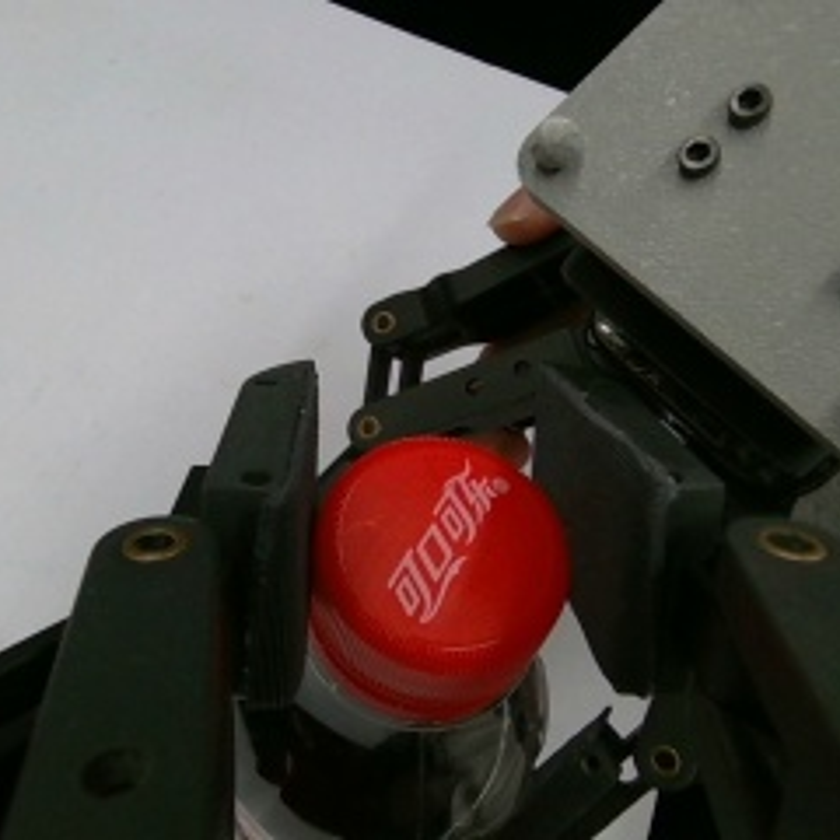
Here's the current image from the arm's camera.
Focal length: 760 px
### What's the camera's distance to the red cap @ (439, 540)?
It's about 0.09 m away.

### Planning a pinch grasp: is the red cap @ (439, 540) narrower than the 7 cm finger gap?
yes

